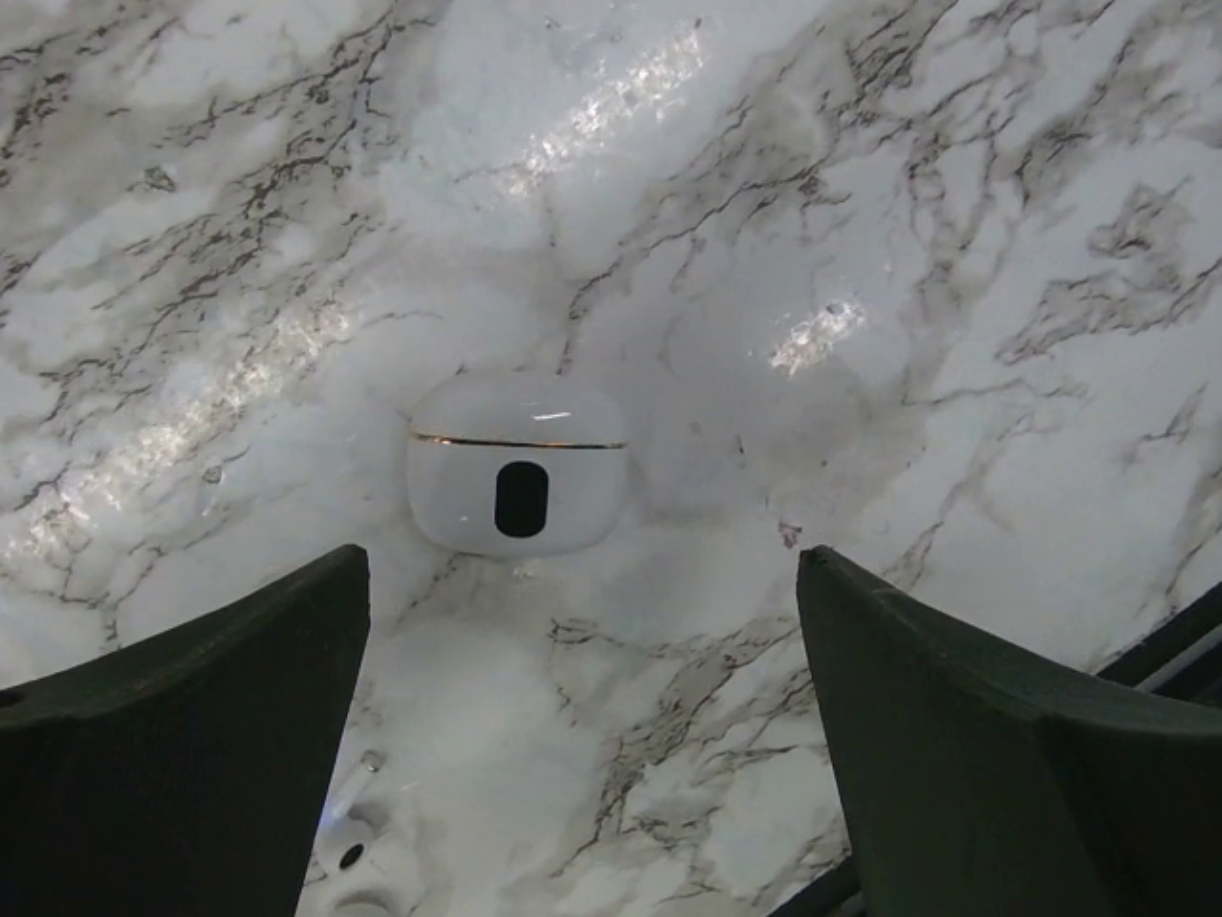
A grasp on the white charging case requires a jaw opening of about 52 mm.
